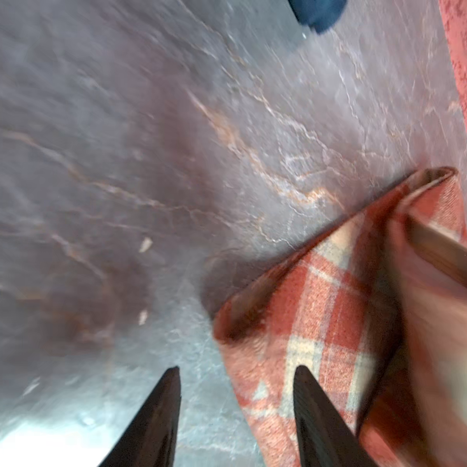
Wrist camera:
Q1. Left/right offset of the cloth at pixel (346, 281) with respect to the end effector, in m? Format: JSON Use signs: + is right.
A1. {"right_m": 0.083}

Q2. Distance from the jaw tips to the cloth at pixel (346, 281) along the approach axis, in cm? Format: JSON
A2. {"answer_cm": 9.5}

